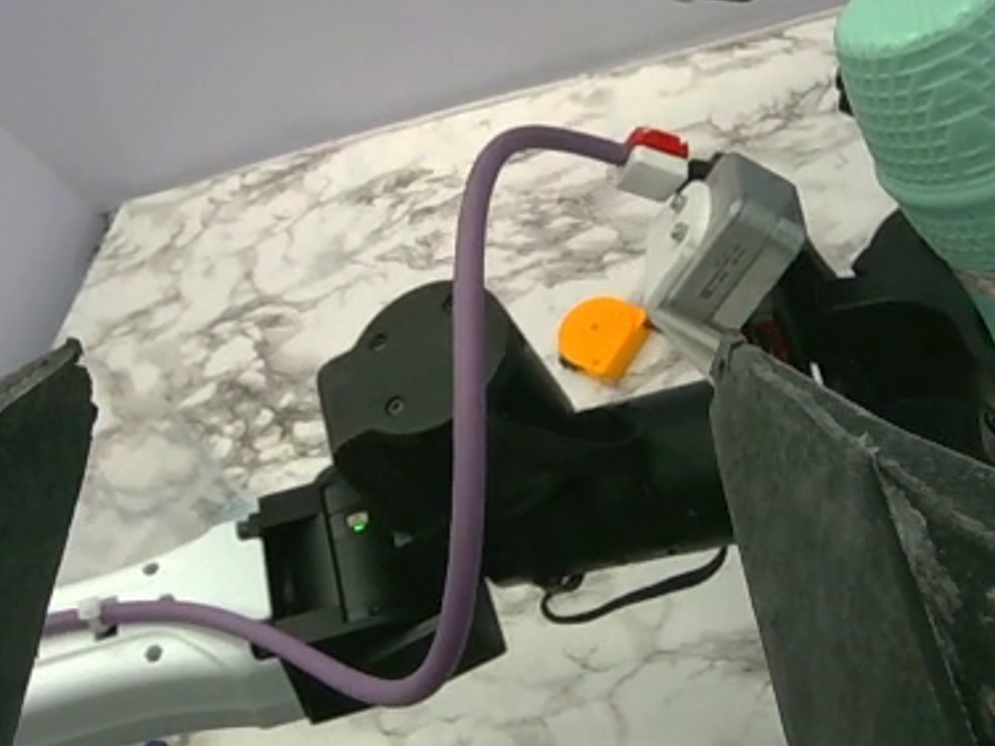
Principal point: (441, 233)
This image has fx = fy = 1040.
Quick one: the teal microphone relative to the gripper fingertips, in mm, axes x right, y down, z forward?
[107, -43, 46]
